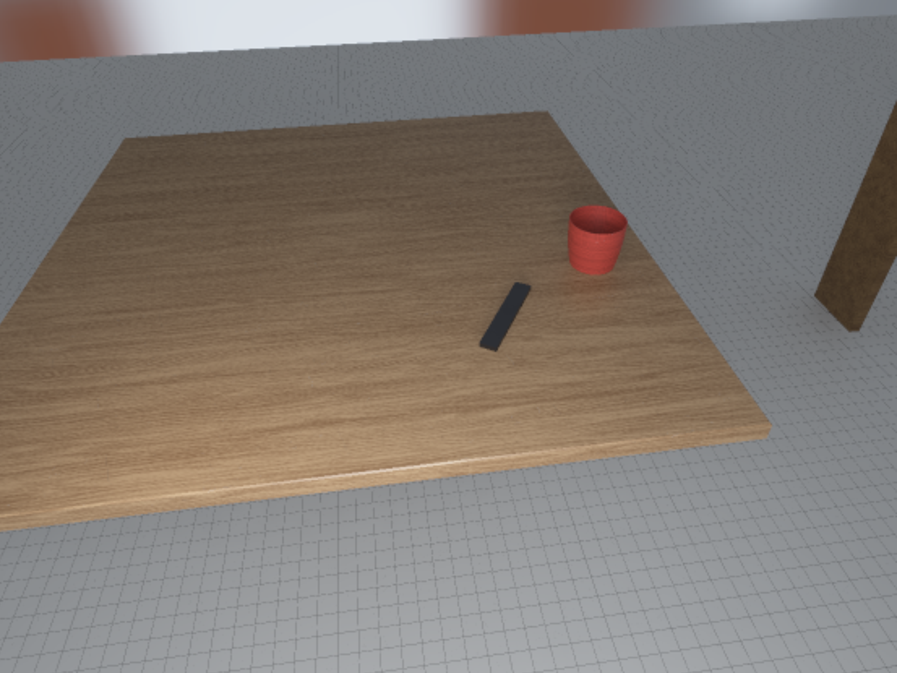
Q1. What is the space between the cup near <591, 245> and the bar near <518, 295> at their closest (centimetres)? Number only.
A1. 9.8

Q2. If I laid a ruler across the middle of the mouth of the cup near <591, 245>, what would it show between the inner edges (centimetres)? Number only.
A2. 9.3

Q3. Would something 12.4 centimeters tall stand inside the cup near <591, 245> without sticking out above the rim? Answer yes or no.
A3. no

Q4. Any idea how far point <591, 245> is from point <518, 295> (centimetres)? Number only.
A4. 14.9

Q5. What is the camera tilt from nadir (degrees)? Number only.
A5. 49

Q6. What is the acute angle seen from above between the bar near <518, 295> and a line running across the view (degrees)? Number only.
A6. 66

